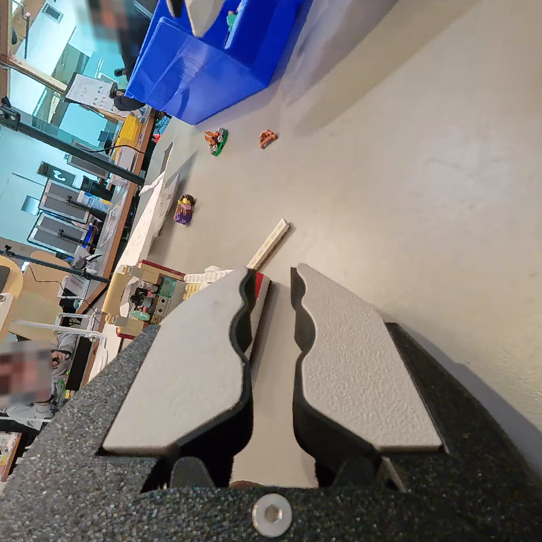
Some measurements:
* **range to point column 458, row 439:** 0.061 m.
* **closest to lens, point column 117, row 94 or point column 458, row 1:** Point column 458, row 1.
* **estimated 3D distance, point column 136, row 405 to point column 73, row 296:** 2.309 m.
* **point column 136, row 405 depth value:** 0.069 m.
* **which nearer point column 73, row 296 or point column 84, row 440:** Point column 84, row 440.
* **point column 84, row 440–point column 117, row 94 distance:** 2.922 m.
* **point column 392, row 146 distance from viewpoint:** 0.165 m.
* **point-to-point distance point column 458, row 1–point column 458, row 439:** 0.195 m.
